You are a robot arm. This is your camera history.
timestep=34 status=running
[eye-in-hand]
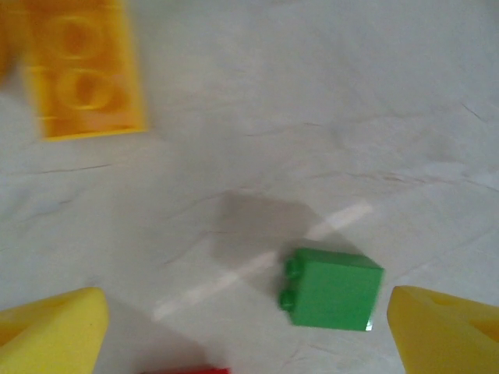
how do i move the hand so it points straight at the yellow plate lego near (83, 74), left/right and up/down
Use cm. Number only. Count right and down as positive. [-5.5, -6.2]
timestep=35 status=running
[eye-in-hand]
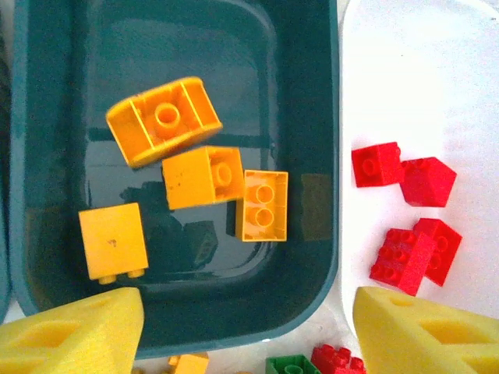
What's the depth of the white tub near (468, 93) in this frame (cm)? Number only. 25.9
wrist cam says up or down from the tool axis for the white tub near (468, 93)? up
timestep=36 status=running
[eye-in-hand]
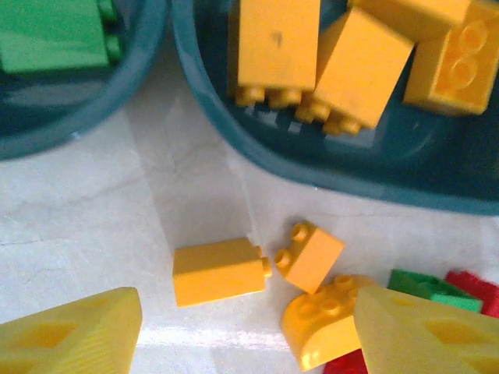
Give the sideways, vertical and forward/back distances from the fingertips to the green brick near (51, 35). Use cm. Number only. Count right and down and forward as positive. [-7.5, -7.4, 6.2]
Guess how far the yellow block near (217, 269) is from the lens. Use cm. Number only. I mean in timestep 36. 12.8
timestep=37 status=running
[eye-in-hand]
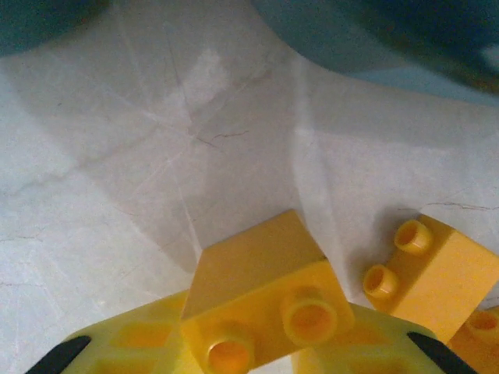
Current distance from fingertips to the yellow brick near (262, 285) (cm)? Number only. 3.6
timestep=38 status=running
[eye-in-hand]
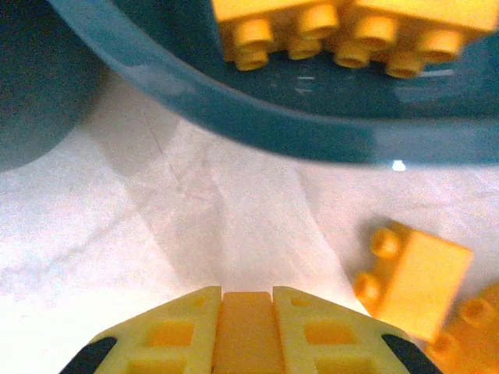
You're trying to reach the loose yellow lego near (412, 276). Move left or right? right
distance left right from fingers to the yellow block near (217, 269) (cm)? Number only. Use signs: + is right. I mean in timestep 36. -1.2
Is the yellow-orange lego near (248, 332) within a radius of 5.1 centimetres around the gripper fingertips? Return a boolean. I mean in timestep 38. true
